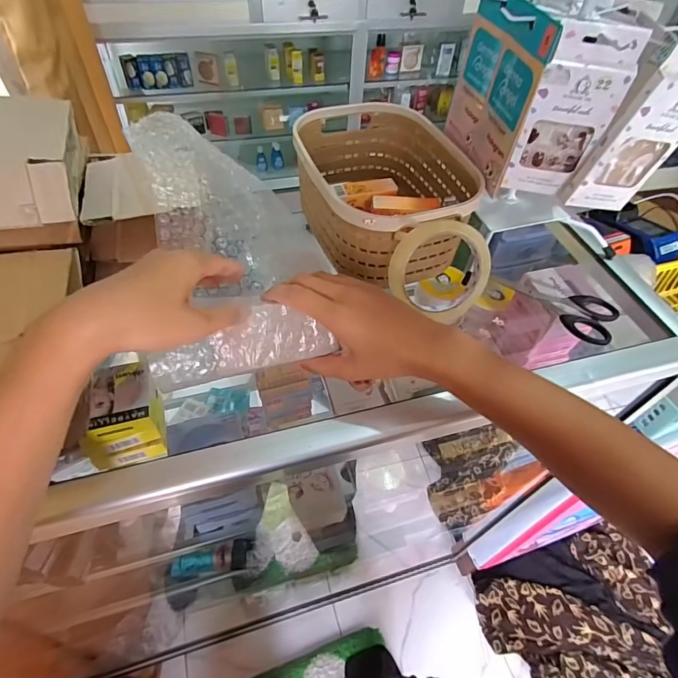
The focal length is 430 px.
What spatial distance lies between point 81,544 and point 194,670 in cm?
86.8

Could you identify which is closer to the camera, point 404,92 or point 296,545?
point 296,545

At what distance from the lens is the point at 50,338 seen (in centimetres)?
21.7

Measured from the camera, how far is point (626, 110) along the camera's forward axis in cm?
35.0

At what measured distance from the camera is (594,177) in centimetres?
38.6

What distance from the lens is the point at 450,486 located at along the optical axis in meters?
1.327

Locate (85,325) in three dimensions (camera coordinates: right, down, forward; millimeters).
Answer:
(-138, -8, 230)

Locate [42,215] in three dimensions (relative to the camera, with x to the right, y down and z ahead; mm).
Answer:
(-237, -99, 338)

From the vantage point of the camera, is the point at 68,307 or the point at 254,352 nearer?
the point at 68,307

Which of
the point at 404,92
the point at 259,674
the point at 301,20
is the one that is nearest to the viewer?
the point at 259,674

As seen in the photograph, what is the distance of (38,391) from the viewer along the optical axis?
214 millimetres

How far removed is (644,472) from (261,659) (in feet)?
3.762

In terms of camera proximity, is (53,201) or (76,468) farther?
(76,468)

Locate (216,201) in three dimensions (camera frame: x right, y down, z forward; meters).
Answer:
(-0.117, -0.132, 0.402)

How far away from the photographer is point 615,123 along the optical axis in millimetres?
358

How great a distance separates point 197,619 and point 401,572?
0.537 meters

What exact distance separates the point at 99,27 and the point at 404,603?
6.650 ft

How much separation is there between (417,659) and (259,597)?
0.456m

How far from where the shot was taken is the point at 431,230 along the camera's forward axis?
389mm

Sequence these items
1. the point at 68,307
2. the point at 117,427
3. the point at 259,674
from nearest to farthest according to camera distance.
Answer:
1. the point at 68,307
2. the point at 117,427
3. the point at 259,674

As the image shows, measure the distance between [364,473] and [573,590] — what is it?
64.2 cm

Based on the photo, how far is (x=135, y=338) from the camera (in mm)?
251

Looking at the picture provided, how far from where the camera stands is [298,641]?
3.644 feet
